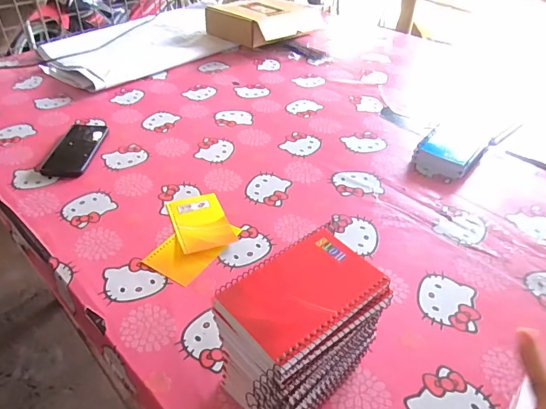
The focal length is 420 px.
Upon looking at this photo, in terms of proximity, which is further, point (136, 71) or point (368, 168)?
point (136, 71)

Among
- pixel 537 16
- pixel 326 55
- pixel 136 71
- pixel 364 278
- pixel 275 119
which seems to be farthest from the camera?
pixel 537 16

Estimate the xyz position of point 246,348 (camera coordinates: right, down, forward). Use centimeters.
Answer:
(-2.1, 11.2, 32.1)

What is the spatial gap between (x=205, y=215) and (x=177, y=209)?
0.152 ft

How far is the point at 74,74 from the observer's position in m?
1.021

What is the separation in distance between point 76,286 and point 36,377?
1.049m

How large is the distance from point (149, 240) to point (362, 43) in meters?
1.011

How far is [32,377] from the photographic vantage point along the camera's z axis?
1311 mm

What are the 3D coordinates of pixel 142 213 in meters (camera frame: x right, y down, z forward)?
(-0.205, 0.015, 0.648)

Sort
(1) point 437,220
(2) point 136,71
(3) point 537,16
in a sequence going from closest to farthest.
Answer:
(1) point 437,220
(2) point 136,71
(3) point 537,16

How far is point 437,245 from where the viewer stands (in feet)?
2.031

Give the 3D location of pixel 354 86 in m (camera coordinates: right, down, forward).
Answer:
(0.197, -0.289, 1.047)

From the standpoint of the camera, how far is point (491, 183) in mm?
745

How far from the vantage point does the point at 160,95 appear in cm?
98.1

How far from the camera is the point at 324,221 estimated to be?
65.3 cm

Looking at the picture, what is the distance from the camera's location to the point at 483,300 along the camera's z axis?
54.5 cm

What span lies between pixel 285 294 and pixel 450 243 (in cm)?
36.9

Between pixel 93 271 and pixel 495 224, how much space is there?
1.944 feet

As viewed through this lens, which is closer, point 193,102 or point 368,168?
point 368,168

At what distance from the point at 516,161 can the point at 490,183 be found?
0.101m

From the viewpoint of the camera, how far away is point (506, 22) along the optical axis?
1.752 m

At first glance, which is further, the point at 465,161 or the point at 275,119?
the point at 275,119

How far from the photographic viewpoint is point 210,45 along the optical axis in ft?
3.948
